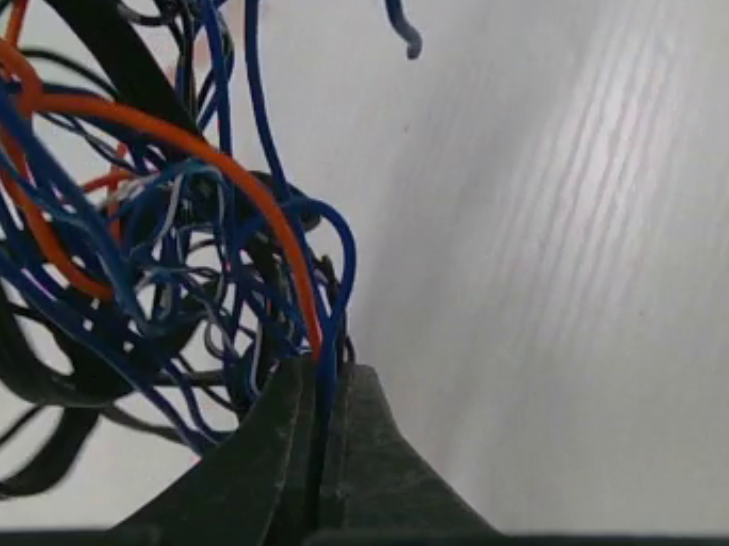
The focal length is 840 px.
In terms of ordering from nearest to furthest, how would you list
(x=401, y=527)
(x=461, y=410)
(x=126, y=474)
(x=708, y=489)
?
(x=401, y=527) < (x=708, y=489) < (x=461, y=410) < (x=126, y=474)

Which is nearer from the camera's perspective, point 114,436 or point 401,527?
point 401,527

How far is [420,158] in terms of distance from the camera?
0.233 metres

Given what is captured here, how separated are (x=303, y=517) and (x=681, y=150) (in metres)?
0.166

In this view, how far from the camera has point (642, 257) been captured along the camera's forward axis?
210 mm

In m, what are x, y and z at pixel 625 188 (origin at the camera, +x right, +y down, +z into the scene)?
(0.067, -0.022, 0.214)

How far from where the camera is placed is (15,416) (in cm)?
26.1

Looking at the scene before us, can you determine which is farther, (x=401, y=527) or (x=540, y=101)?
(x=540, y=101)

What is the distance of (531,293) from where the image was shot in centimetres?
21.7

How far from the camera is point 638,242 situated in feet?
0.693

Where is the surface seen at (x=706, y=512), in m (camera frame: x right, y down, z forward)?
(0.081, 0.057, 0.196)

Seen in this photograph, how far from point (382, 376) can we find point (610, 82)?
0.324 ft

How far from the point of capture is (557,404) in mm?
211

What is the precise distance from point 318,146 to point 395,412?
0.080 meters

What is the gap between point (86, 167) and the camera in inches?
10.53

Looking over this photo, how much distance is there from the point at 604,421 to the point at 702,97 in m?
0.086

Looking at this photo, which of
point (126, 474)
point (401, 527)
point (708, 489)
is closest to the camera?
point (401, 527)

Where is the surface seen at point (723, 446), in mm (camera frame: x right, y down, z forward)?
(85, 41, 197)

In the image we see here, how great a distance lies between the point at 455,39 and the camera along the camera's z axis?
23.6 cm

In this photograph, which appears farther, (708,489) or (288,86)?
(288,86)

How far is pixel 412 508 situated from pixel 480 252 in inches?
5.79

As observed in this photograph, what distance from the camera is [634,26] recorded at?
0.724 feet

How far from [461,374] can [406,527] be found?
145mm
